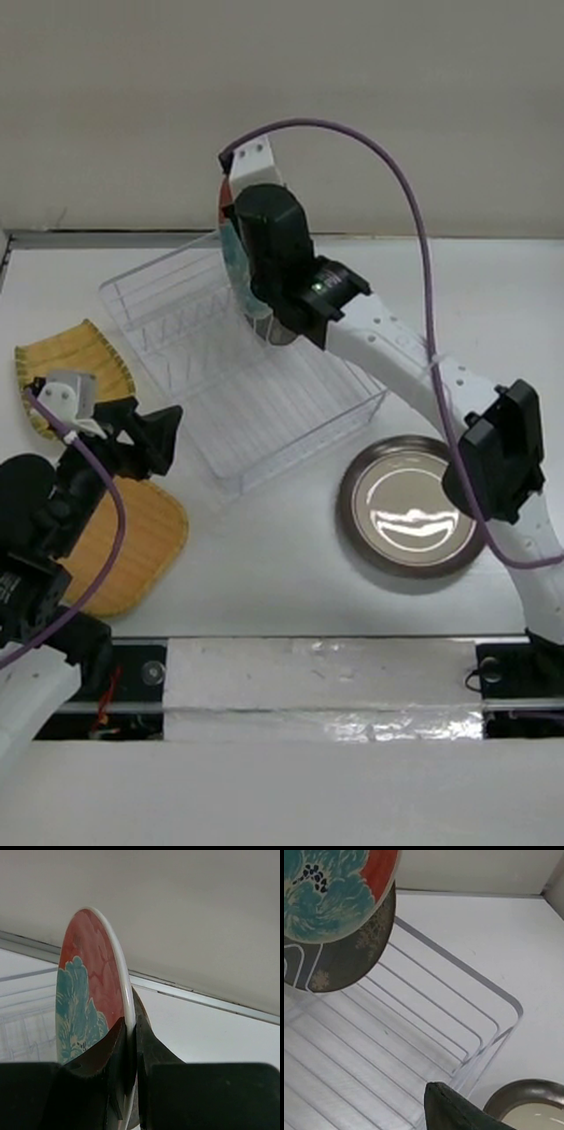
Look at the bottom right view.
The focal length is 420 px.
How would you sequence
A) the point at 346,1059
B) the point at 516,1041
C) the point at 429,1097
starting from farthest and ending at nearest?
the point at 516,1041 → the point at 346,1059 → the point at 429,1097

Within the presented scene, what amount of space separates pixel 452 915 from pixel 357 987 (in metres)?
0.304

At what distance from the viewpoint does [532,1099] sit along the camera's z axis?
0.524 m

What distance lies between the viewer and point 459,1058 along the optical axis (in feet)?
1.844

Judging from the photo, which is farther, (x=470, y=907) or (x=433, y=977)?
(x=470, y=907)

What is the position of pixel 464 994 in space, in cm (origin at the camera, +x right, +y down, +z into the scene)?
(5.9, 0.9, 65.8)

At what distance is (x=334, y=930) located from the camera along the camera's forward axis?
407 millimetres

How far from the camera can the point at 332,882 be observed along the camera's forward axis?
0.385 meters

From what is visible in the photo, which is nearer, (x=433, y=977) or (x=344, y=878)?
(x=344, y=878)

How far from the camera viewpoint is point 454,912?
82.5 cm

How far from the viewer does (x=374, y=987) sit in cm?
59.4

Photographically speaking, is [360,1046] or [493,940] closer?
[360,1046]

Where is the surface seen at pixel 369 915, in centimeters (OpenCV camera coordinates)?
(-5.0, -6.7, 38.6)

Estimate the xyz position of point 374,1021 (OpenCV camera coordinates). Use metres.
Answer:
(-0.066, 0.041, 0.547)

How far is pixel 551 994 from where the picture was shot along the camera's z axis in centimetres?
75.0

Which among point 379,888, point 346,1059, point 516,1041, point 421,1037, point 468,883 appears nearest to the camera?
point 379,888

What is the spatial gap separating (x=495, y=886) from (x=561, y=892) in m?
0.164

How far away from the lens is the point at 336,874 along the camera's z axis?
1.245 feet

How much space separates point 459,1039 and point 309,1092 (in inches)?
9.14

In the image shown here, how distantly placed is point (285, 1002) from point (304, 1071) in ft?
0.343

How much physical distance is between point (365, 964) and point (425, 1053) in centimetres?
15.0

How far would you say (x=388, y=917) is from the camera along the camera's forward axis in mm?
435

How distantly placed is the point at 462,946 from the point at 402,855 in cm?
19.9
